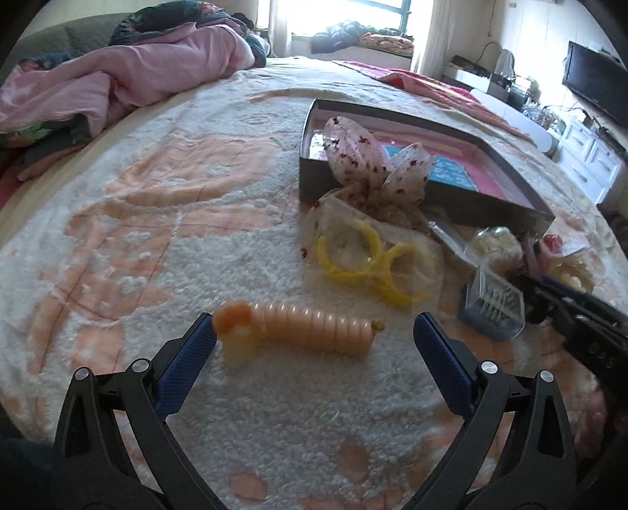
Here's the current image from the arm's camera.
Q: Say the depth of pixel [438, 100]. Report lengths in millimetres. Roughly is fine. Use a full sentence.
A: The range from the camera to pixel [438, 100] is 622 mm.
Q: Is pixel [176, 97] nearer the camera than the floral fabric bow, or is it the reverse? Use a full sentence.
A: Of the two, pixel [176, 97] and the floral fabric bow, the one nearest the camera is the floral fabric bow.
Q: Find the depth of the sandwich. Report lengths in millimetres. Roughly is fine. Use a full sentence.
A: I don't see the sandwich anywhere in the frame.
